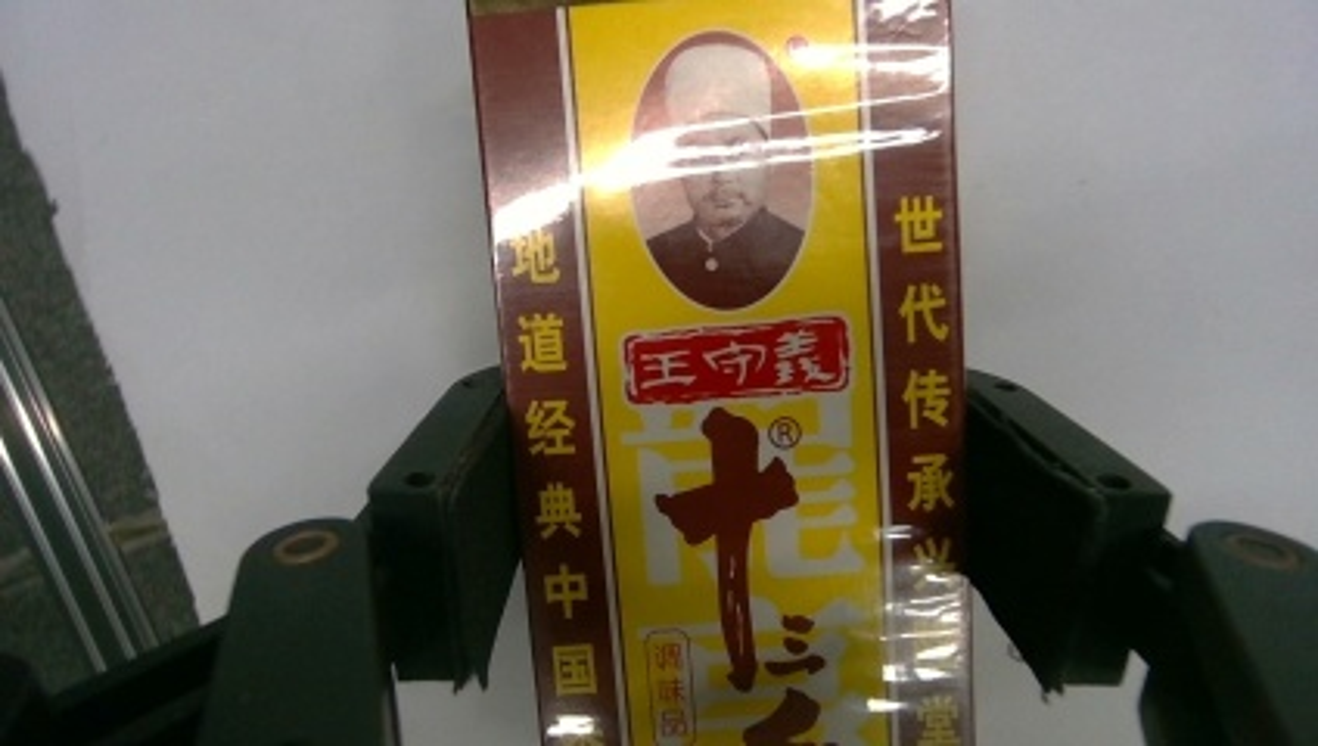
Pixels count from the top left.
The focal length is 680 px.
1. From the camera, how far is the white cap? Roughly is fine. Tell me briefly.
Maybe 0.07m.
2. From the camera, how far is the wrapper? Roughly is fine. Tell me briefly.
Maybe 0.07m.
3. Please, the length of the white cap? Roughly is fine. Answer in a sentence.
It measures roughly 0.01m.
